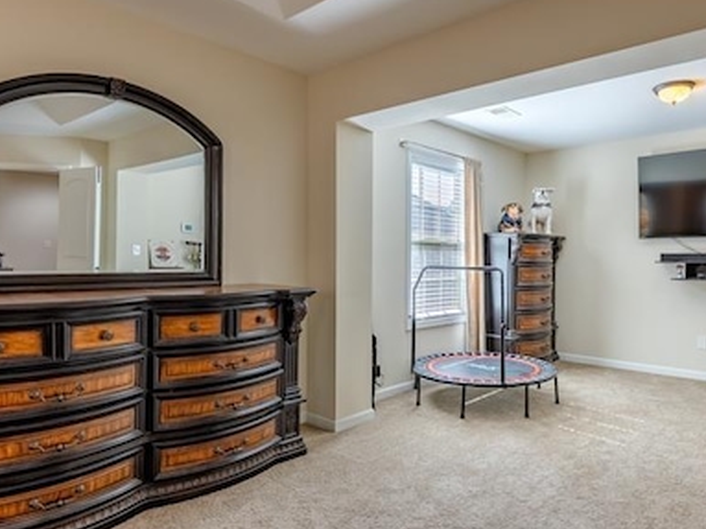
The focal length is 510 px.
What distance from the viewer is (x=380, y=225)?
4.40 metres

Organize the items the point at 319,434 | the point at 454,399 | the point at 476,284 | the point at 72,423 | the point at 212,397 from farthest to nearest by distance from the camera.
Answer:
the point at 476,284
the point at 454,399
the point at 319,434
the point at 212,397
the point at 72,423

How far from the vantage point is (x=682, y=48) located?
207cm

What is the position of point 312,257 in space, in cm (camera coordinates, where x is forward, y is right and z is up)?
(377, -26, 5)

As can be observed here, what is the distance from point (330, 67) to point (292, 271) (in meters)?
1.43

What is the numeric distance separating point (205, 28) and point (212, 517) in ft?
8.51

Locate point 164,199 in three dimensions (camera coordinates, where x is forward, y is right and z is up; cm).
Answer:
(318, -104, 36)

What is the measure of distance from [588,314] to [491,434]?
2917 millimetres

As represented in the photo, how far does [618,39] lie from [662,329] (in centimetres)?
389

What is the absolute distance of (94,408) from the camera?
242 cm

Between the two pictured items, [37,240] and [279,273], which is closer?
[37,240]

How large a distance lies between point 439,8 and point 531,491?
2.53 m

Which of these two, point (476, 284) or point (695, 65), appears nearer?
point (695, 65)

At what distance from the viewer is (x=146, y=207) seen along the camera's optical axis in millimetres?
3110

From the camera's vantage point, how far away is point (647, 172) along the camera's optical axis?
4946 millimetres

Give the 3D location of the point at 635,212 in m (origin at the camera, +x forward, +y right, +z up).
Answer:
(5.16, 3.08, 0.57)

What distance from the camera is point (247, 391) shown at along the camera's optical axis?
2931 mm

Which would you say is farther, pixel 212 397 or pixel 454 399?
pixel 454 399

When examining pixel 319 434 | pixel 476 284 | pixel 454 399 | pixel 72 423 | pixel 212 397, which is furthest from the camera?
pixel 476 284

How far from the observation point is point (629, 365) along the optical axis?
5.17m

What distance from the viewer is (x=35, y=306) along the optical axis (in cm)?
225

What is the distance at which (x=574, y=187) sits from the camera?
5.70 m

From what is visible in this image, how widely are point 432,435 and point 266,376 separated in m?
1.19
